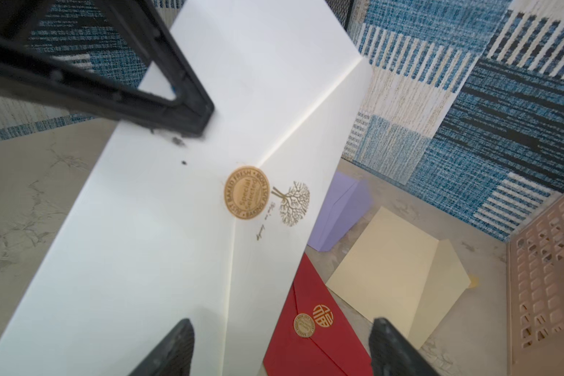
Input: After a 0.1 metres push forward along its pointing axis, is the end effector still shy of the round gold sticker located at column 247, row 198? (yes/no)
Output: no
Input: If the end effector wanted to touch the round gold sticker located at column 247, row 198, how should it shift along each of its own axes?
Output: Move 0.8 inches to the left, 1.2 inches up and 2.2 inches forward.
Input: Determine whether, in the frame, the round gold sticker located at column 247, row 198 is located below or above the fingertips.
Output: In the frame, the round gold sticker located at column 247, row 198 is above the fingertips.
